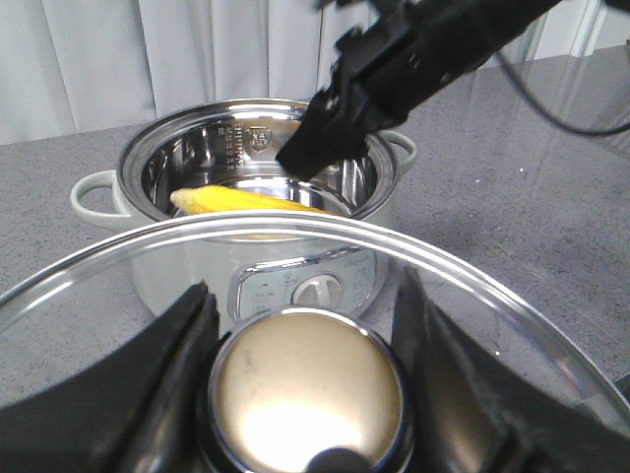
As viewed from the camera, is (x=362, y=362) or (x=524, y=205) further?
(x=524, y=205)

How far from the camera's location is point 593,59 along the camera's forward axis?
111.9 cm

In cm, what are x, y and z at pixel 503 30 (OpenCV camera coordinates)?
(11.1, -10.9, 28.8)

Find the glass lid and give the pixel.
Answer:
(472, 285)

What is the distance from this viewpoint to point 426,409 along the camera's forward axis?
0.301 feet

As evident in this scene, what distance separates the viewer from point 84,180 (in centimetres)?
39.0

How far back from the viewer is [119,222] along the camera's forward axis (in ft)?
1.183

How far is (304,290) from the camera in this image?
1.126 ft

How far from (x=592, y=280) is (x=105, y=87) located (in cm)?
66.3

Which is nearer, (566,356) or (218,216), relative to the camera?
(566,356)

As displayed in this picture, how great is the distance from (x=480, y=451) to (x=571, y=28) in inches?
49.09

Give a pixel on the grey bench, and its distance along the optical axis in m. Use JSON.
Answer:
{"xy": [513, 197], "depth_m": 0.630}

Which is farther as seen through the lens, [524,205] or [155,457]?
[524,205]

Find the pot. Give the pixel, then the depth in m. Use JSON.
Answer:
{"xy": [217, 261], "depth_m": 0.335}

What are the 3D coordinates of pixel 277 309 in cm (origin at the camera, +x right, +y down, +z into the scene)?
(-0.9, 2.1, 10.6)

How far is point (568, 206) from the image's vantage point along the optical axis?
0.618 metres

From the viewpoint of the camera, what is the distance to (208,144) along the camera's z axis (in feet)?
1.602

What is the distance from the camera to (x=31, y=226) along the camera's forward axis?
1.753ft

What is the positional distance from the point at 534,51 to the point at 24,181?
1.033m

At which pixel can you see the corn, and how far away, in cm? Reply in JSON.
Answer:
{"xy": [246, 201], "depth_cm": 38.8}

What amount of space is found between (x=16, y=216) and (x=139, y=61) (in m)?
0.279
